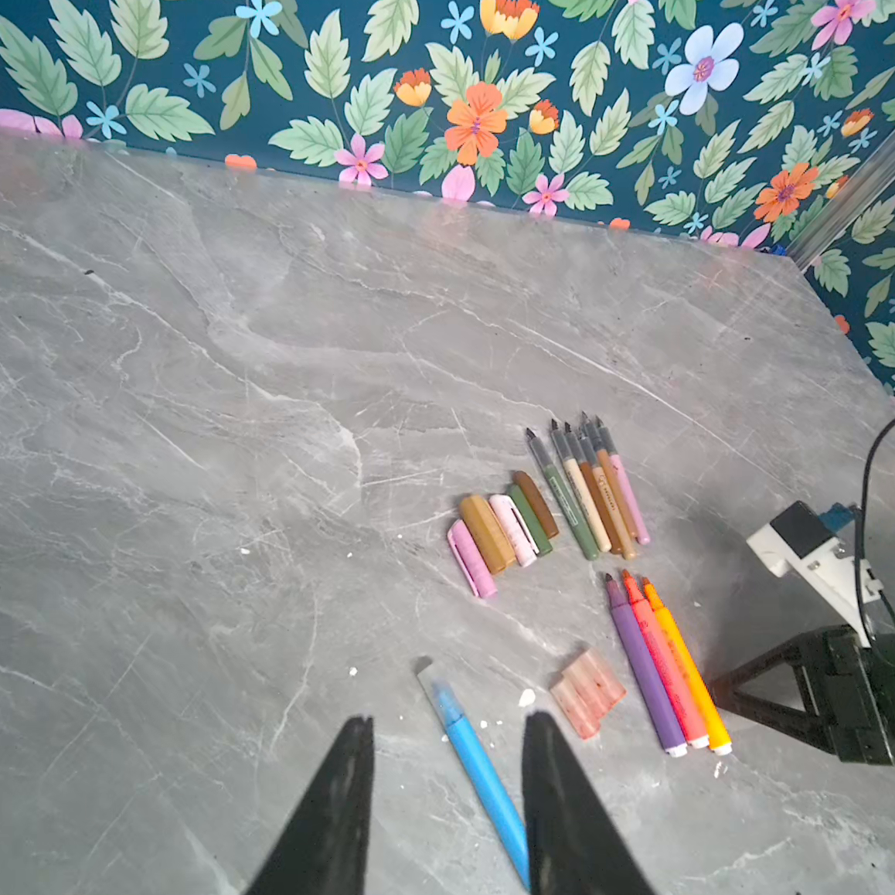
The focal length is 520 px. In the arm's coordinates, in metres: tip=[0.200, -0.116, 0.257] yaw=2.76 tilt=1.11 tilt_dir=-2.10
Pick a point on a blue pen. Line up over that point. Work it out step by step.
Blue pen: pixel (484, 774)
Where the gripper would land: (319, 819)
Offset right in the image ≈ 0.093 m
Offset up in the image ≈ 0.020 m
Image right, in the arm's axes = (cos(yaw), sin(yaw)) = (cos(2.76), sin(2.76)) = (-0.928, 0.372)
Image up, in the arm's axes = (-sin(yaw), cos(yaw)) = (-0.372, -0.928)
Move = offset right × image right + offset up × image up = 0.093 × (-0.928, 0.372) + 0.020 × (-0.372, -0.928) = (-0.094, 0.016) m
Goal = tip + move = (0.200, -0.116) + (-0.094, 0.016) = (0.106, -0.100) m
Distance to move = √((-0.094)² + 0.016²) = 0.095 m
Lined up to begin with (within 0.02 m)? 0.095 ≥ 0.02, so no
